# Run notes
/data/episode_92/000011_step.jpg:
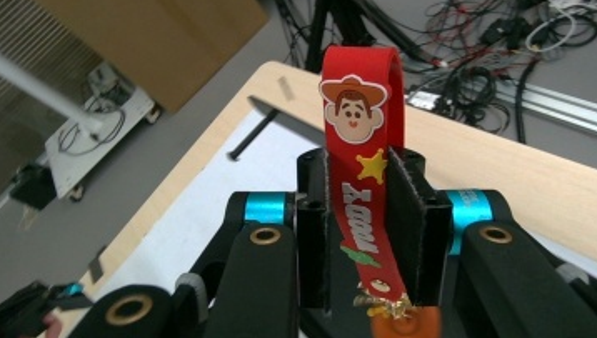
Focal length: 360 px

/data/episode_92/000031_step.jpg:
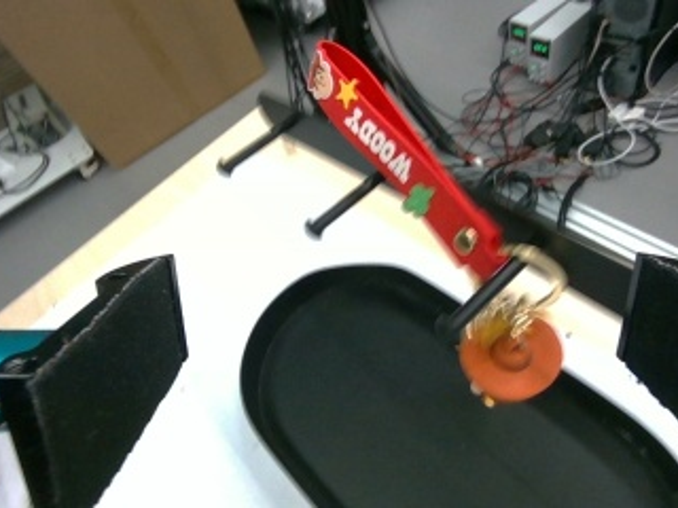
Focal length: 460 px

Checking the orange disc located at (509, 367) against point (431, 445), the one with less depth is the orange disc located at (509, 367).
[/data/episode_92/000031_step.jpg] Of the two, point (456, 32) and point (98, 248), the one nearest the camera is point (98, 248).
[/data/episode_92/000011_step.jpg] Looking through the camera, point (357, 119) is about 0.10 meters away.
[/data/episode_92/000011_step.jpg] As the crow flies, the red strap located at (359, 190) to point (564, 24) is 1.32 meters.
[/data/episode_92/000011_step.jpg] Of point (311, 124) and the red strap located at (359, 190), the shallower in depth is the red strap located at (359, 190).
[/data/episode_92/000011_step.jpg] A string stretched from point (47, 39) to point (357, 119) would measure 2.44 meters.
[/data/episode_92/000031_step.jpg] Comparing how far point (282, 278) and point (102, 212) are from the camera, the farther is point (102, 212).
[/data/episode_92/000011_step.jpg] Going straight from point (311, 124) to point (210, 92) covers 1.49 meters.
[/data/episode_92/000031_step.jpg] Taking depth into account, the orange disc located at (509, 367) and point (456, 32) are 1.85 meters apart.
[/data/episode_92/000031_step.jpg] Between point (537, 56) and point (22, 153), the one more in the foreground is point (537, 56).
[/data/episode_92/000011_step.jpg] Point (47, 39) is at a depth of 2.00 meters.
